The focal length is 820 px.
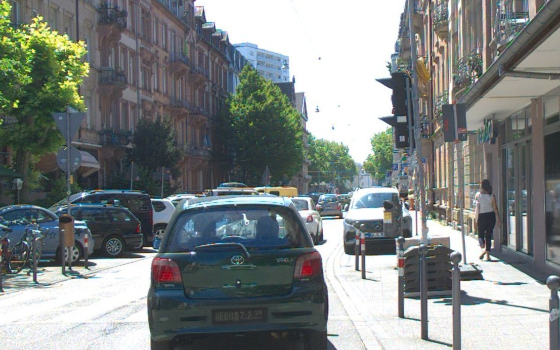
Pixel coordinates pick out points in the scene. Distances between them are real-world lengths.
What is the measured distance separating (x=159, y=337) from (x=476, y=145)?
48.2 ft

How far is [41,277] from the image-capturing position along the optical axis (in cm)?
1777

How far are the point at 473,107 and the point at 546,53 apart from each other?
21.3 feet

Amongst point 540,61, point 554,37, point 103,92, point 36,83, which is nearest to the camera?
point 554,37

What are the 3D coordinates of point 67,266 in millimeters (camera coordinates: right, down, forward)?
(-5403, 2211, 20917)

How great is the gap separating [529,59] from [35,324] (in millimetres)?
7071

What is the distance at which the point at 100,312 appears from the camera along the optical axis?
37.7ft

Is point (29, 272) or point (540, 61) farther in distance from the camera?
point (29, 272)

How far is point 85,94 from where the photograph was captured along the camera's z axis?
167 feet

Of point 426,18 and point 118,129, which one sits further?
point 118,129

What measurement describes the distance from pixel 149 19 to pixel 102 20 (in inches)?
503

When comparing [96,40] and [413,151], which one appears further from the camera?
[96,40]

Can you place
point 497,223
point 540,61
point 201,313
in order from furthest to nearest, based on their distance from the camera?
point 497,223, point 540,61, point 201,313

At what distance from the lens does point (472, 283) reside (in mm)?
12830

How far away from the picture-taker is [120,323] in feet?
34.4

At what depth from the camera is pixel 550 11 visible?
788 centimetres

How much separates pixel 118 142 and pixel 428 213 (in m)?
23.8

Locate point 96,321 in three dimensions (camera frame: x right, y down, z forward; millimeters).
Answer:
(-2342, 1792, 10536)

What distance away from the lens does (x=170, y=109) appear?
7012 cm

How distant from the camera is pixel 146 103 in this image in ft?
211

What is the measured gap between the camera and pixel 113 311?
11491mm

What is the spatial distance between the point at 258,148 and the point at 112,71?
24049mm

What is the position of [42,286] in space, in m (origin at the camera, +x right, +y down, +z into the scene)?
(-4.68, 2.09, 16.27)
